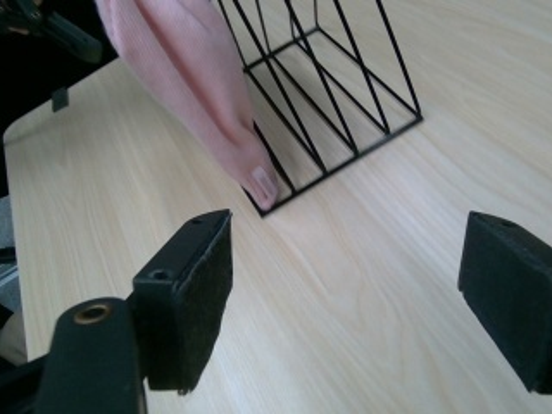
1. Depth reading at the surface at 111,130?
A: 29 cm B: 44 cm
B
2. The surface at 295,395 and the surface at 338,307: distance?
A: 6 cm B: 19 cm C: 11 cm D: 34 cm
A
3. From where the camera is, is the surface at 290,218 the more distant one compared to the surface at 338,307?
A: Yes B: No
A
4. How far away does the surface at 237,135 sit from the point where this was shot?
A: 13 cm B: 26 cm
B
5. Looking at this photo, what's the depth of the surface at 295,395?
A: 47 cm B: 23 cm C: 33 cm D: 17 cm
B
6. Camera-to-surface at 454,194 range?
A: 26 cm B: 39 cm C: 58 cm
A
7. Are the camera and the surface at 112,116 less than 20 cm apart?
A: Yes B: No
B
